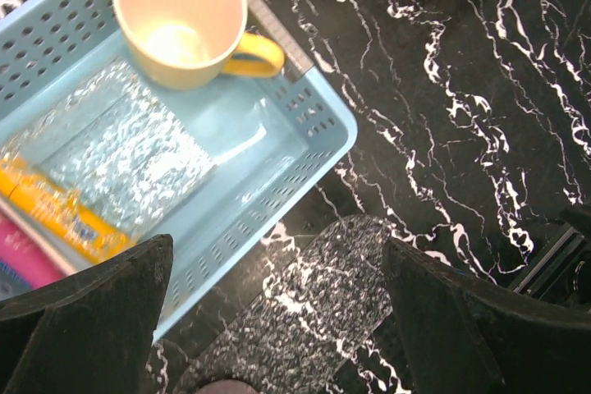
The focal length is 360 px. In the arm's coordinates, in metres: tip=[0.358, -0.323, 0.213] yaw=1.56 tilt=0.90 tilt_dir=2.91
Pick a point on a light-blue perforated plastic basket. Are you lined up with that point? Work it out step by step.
Light-blue perforated plastic basket: pixel (16, 70)
Going straight down, the gripper lands at: (225, 217)
Gap right in the image: about -0.153 m
Gap up in the image: about 0.107 m
Image right, in the arm's axes = (cos(yaw), sin(yaw)) = (cos(1.56), sin(1.56)) = (0.011, 1.000)
Image up, in the arm's axes = (-sin(yaw), cos(yaw)) = (-1.000, 0.011)
Move = gap right * image right + gap up * image up = -0.153 * (0.011, 1.000) + 0.107 * (-1.000, 0.011) = (-0.109, -0.152) m
Target = tip + move = (0.358, -0.323) + (-0.109, -0.152) = (0.249, -0.475) m
Length of the move = sqrt((-0.109)^2 + (-0.152)^2) = 0.187 m
Lined up (within 0.02 m)? 0.187 >= 0.02, so no
